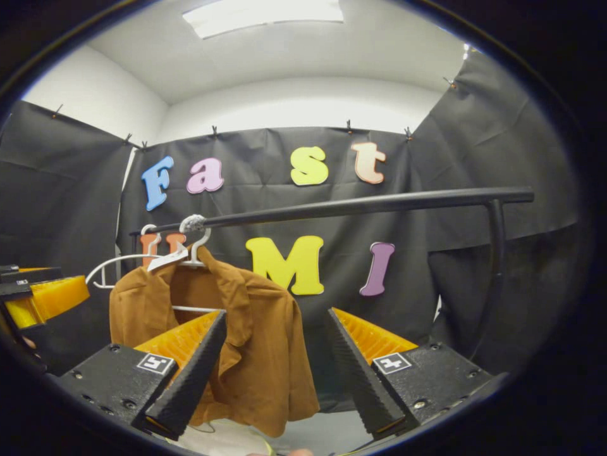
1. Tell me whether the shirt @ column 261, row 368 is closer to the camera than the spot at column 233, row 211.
yes
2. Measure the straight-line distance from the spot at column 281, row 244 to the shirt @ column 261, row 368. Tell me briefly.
About 64.7 cm.
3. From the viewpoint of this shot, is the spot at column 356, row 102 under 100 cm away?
no
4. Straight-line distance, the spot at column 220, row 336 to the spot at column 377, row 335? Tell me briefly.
Somewhere around 10.5 cm.
